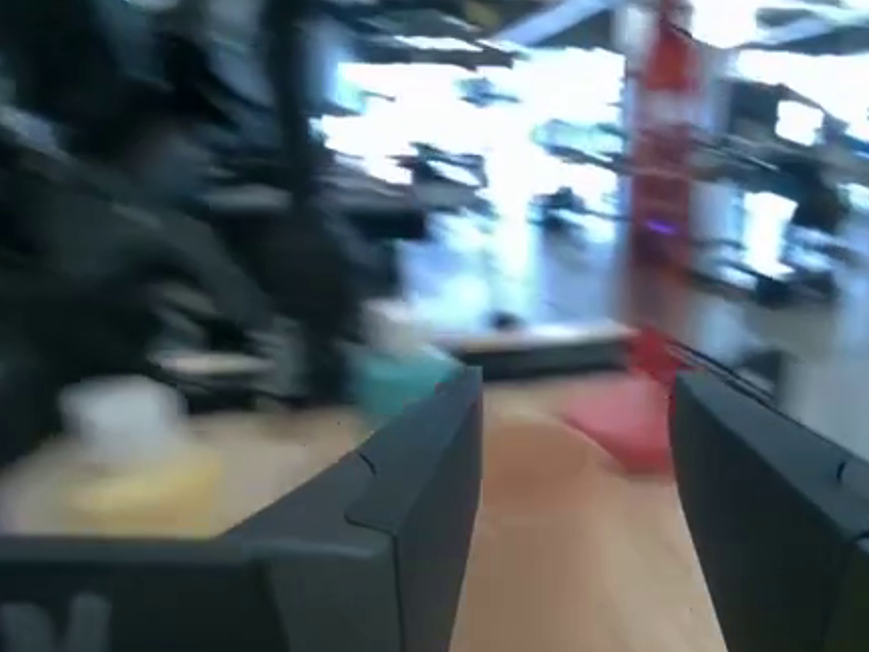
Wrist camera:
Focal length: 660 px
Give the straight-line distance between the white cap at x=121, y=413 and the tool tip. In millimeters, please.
179
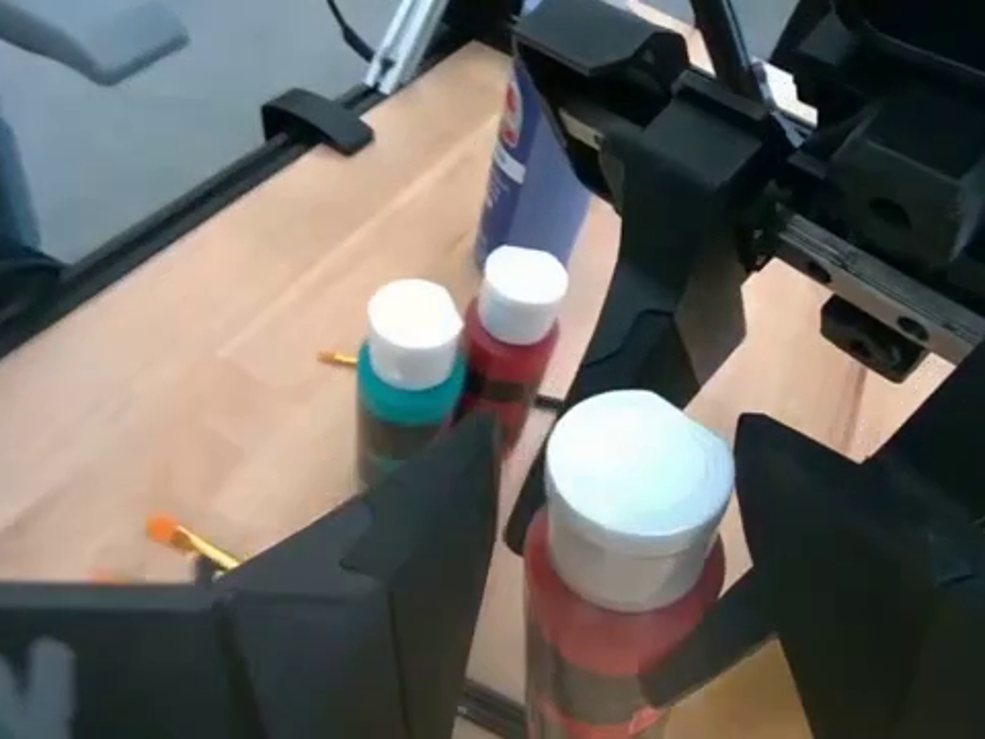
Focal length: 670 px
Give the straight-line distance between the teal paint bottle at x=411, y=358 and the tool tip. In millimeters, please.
102
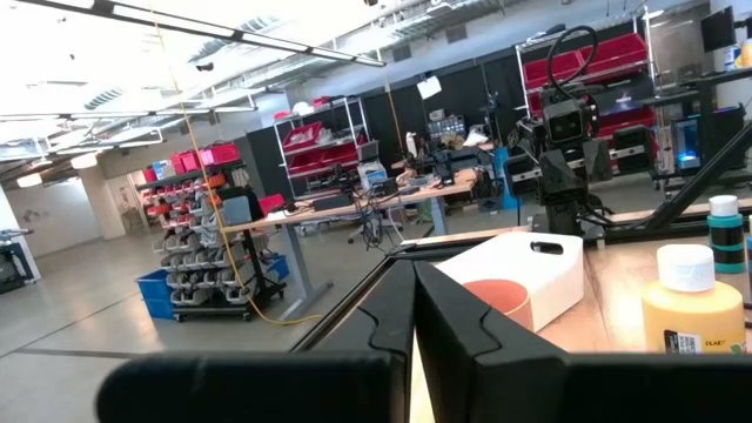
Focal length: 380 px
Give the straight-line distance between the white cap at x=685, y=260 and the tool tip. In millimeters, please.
210
